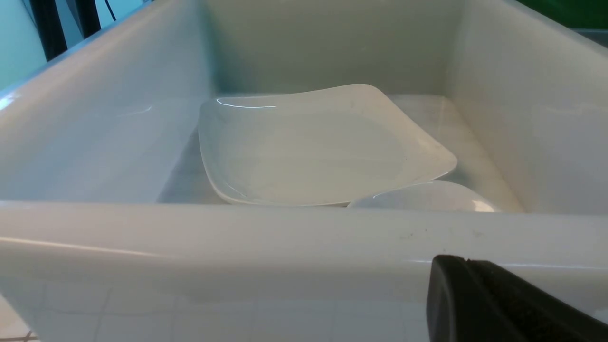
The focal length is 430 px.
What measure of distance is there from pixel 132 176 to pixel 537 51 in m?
0.360

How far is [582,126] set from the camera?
32.1 centimetres

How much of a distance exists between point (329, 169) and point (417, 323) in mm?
279

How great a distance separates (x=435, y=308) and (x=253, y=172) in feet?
1.065

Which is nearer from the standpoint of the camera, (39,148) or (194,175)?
(39,148)

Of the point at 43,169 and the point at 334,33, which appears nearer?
the point at 43,169

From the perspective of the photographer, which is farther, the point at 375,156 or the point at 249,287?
the point at 375,156

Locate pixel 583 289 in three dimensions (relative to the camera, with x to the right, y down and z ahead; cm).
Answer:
(8.4, 3.4, 13.0)

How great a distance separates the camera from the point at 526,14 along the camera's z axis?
408 mm

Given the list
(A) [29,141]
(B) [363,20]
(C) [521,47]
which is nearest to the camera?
(A) [29,141]

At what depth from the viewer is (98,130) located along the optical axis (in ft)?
0.925

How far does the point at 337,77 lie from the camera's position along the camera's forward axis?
583 millimetres

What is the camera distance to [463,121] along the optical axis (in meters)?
0.532

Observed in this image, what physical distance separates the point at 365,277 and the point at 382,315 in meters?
0.026

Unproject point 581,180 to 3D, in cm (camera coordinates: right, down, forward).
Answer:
(20.5, 0.3, 32.1)

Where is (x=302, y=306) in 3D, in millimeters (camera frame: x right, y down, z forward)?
(-1, 45, 149)

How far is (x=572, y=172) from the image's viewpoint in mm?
331

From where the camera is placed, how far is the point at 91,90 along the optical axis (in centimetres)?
27.2

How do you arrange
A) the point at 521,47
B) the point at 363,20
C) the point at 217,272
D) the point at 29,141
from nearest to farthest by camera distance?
the point at 217,272
the point at 29,141
the point at 521,47
the point at 363,20

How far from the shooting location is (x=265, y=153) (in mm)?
448

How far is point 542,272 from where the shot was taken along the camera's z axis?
12.8cm

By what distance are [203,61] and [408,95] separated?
0.279m

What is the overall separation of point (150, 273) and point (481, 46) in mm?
467
